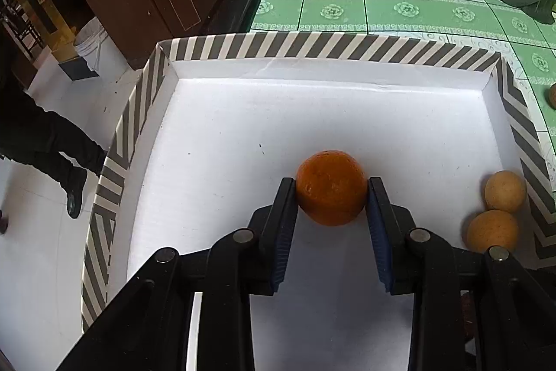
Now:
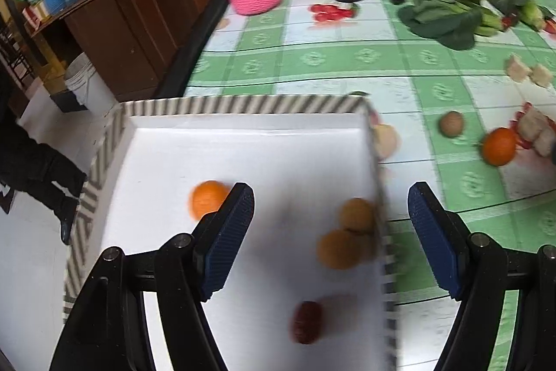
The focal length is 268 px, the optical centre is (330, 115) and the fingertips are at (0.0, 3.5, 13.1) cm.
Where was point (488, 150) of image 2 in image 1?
out of view
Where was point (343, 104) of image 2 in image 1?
[478, 59]
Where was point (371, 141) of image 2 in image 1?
[516, 104]
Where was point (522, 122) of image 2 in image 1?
out of view
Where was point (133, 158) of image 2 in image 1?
[175, 119]
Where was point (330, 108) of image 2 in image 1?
[462, 62]
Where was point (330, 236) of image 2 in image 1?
[482, 219]
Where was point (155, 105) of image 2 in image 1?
[214, 44]
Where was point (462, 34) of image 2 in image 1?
[542, 8]
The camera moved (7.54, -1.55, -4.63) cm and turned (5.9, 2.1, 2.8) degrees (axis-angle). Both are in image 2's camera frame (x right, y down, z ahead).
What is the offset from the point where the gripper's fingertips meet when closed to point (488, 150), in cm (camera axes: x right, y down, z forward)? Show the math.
Match in image 1: out of view, so can't triangulate
Depth: about 18.3 cm
Right of the camera: about 12.4 cm
Down from the camera: about 2.7 cm
Offset = (right, down, depth) - fingertips = (12.4, 2.7, 18.3) - (0.0, 3.5, 13.1) = (12.4, -0.8, 5.2) cm
Between the fingers? no
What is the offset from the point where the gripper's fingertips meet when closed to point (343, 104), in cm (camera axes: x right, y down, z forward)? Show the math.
Match in image 1: (478, 59)
Lens distortion: too large to triangulate
Depth: about 20.2 cm
Right of the camera = (x - centre x) * depth / focal length = (343 - 330) * 20.2 / 268 = 1.0 cm
Down from the camera = (y - centre y) * depth / focal length = (104 - 115) * 20.2 / 268 = -0.8 cm
Offset = (right, down, depth) - fingertips = (1.0, -0.8, 20.2) - (0.0, 3.5, 13.1) = (1.0, -4.3, 7.1) cm
Between the fingers? no
